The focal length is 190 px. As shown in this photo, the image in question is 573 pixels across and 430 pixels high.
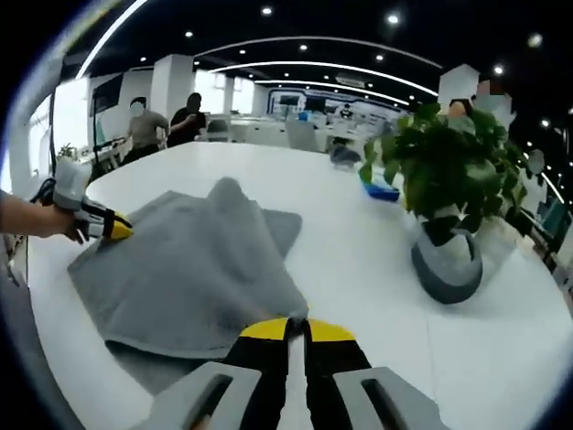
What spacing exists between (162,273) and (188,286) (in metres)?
0.049

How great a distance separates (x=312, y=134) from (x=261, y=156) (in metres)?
1.113

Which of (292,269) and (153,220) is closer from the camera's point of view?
(292,269)

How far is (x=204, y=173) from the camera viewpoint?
1.873 ft

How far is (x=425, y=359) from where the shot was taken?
4.93 inches

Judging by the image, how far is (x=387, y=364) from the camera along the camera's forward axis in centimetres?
13.0

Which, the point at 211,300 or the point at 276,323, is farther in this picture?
the point at 211,300

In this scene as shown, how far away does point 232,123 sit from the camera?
8.308ft

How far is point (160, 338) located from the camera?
133 millimetres

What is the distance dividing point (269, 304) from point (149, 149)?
8.856 feet

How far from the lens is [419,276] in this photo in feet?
0.791

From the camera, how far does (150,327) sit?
0.138m

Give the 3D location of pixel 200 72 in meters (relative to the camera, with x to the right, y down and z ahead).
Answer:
(-2.277, -3.793, 3.718)

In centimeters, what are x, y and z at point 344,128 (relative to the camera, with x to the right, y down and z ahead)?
(92.5, -141.7, 282.3)

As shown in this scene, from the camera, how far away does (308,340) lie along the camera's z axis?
8.0 centimetres

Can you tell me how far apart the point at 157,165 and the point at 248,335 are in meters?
0.846

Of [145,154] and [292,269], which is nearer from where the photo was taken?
[292,269]

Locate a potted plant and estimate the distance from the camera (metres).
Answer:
(446,177), 0.217 metres
